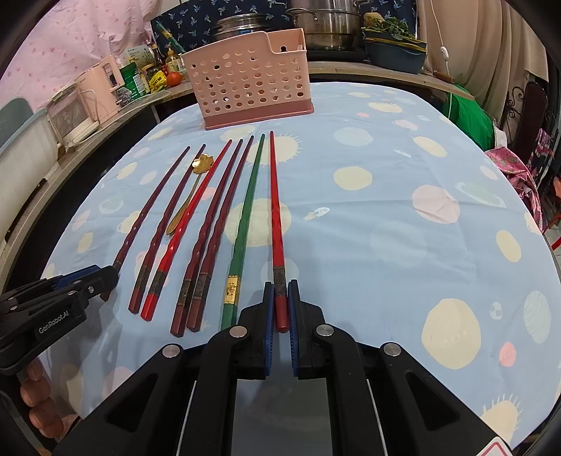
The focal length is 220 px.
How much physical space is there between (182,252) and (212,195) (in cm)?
6.5

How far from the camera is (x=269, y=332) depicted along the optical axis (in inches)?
3.11

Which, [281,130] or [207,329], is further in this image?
[281,130]

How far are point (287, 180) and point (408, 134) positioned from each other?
184mm

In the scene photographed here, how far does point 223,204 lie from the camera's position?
18.2 centimetres

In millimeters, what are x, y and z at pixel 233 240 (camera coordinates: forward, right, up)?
(160, -36, -4)

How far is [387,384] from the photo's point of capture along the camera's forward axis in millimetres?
50

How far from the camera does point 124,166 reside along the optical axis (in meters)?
0.310

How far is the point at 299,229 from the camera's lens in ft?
0.514

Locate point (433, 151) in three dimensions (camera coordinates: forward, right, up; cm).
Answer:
(20.1, 18.2, 10.1)

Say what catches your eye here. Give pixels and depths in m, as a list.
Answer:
- green chopstick [245, 218]: 0.170 m
- pink perforated utensil holder [249, 81]: 0.257 m

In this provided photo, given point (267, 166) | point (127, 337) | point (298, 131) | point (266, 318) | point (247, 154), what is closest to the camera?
point (266, 318)

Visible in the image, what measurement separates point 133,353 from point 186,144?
0.299 m

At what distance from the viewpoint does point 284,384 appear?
93mm

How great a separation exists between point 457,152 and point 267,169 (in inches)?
9.78

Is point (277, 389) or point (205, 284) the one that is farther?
point (205, 284)

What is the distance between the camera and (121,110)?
0.546 metres

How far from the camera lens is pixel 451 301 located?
102 mm
